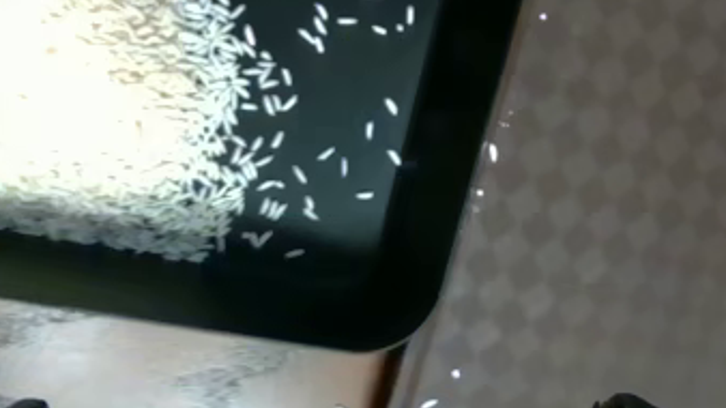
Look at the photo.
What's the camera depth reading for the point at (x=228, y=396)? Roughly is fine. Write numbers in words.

twenty-five centimetres

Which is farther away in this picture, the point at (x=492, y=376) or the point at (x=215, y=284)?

the point at (x=492, y=376)

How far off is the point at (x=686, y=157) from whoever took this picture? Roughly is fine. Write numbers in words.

twenty-eight centimetres

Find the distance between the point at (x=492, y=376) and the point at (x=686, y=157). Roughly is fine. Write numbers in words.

eleven centimetres

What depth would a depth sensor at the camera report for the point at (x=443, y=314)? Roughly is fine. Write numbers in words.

twenty-six centimetres

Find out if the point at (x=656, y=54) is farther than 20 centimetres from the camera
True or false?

true

